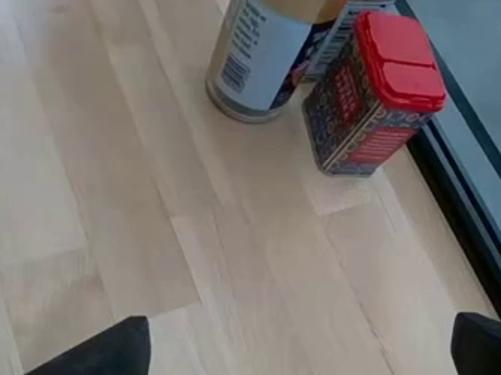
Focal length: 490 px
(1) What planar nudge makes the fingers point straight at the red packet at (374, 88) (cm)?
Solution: right 5.7 cm / up 5.1 cm
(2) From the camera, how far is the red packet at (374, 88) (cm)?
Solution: 26.8 cm
